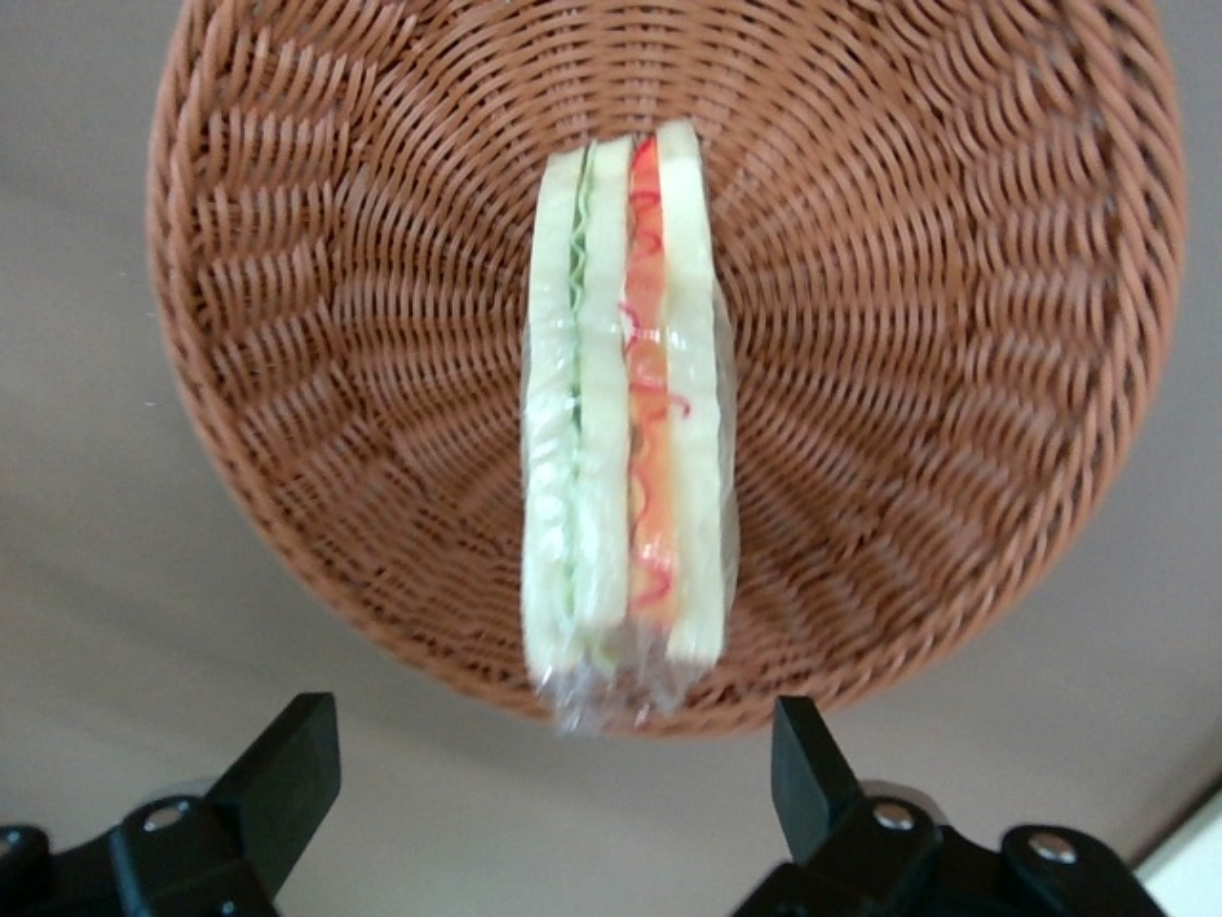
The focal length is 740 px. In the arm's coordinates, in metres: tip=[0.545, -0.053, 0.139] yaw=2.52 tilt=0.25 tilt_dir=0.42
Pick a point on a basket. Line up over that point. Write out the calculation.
Basket: at (948, 176)
Spot straight below the gripper: (568, 679)
Offset right in the picture ≈ 0.102 m
Offset up in the picture ≈ 0.108 m
Picture right, in the arm's axes = (cos(yaw), sin(yaw)) = (cos(2.52), sin(2.52)) = (-0.813, 0.582)
Picture up, in the arm's axes = (-sin(yaw), cos(yaw)) = (-0.582, -0.813)
Move = offset right × picture right + offset up × picture up = 0.102 × (-0.813, 0.582) + 0.108 × (-0.582, -0.813) = (-0.146, -0.028) m
Target = tip + move = (0.545, -0.053) + (-0.146, -0.028) = (0.399, -0.081) m
Length of the move = √((-0.146)² + (-0.028)²) = 0.149 m
Lined up before moving (within 0.02 m)? 0.149 ≥ 0.02, so no
